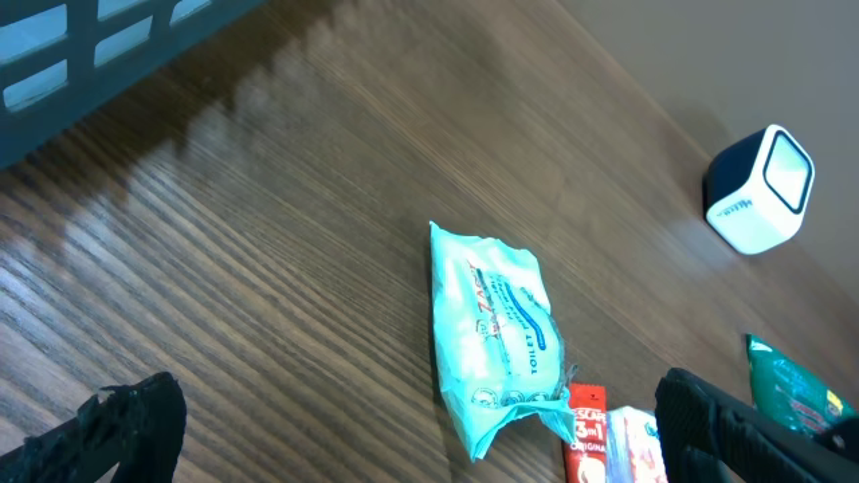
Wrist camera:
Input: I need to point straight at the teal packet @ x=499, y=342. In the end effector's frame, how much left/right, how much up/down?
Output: right: 3.4 centimetres, down: 6.3 centimetres
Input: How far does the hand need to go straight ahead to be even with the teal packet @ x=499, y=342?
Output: about 9.6 centimetres
